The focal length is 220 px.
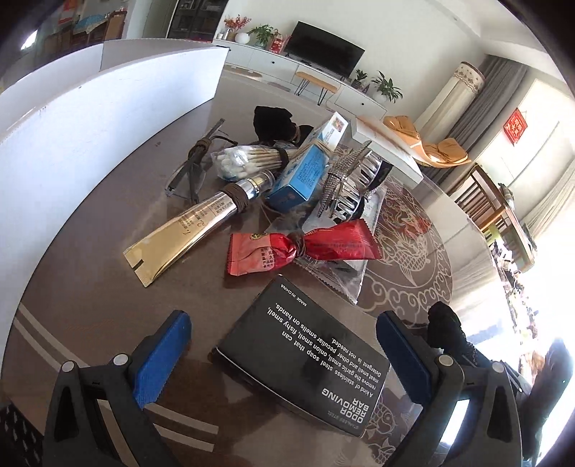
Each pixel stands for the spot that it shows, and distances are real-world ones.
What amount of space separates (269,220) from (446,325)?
0.22 meters

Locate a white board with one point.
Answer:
(89, 118)

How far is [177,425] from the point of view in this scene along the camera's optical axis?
0.09m

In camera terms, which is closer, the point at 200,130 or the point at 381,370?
the point at 381,370

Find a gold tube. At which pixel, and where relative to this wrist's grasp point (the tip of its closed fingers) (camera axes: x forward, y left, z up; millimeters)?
(190, 226), offset (20, 66, 52)

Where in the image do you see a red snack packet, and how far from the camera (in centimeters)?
(301,248), 16.2 centimeters

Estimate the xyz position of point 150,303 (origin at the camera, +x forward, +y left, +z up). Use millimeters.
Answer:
(124, 86, -35)

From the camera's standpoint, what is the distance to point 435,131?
1900mm

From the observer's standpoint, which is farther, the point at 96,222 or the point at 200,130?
the point at 200,130

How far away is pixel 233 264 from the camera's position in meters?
0.15

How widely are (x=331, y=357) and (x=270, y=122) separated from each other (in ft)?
0.82

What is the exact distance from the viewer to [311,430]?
0.11m

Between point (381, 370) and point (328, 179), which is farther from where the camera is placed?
point (328, 179)

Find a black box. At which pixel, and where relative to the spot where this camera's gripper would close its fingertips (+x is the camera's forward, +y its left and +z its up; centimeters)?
(305, 354), offset (-1.0, -1.4, -2.7)

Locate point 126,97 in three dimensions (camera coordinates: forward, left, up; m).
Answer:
(0.121, 0.134, 0.133)

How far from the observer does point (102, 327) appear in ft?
0.33

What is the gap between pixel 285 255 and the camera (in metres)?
0.15

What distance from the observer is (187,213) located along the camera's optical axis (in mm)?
155

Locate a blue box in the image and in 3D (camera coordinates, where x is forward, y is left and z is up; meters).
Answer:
(305, 169), at (0.182, -0.021, 0.070)

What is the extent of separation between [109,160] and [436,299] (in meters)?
0.41

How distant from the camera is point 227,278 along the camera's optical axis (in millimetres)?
156

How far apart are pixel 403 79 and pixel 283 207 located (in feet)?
10.05
